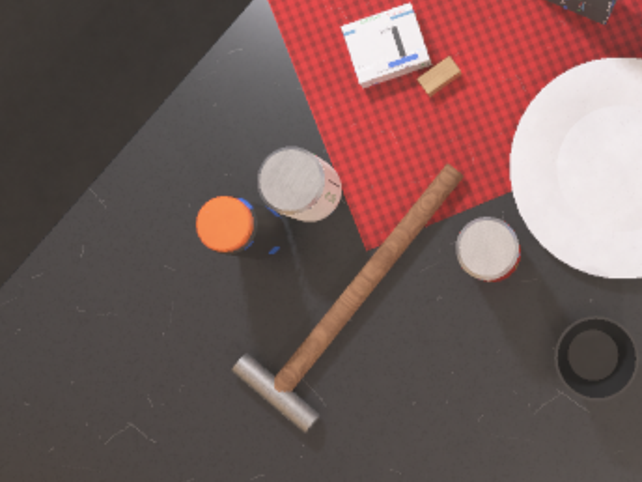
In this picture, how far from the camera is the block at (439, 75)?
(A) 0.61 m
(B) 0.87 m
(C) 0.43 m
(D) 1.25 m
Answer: (D) 1.25 m
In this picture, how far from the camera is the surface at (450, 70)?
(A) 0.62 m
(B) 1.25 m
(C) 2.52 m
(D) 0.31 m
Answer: (B) 1.25 m
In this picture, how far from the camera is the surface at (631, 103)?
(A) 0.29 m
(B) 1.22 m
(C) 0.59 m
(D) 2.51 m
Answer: (B) 1.22 m
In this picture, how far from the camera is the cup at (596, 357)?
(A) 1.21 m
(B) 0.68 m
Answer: (A) 1.21 m
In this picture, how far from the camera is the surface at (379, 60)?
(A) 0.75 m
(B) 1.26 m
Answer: (B) 1.26 m
